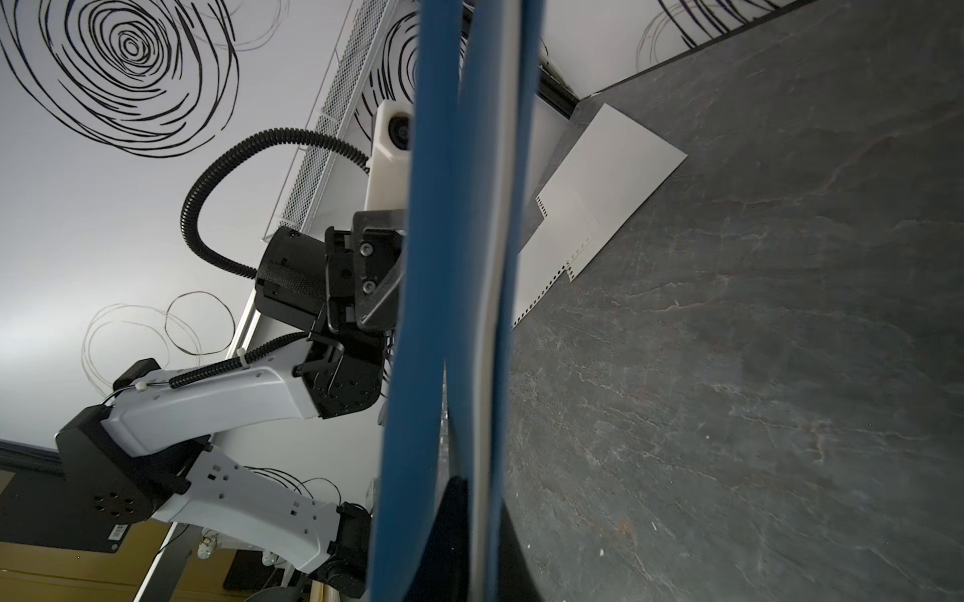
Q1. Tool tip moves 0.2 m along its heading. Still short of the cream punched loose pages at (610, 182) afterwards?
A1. yes

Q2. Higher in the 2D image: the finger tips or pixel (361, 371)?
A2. pixel (361, 371)

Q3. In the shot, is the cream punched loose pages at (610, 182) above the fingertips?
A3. yes

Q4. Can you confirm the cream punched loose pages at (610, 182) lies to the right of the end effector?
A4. yes

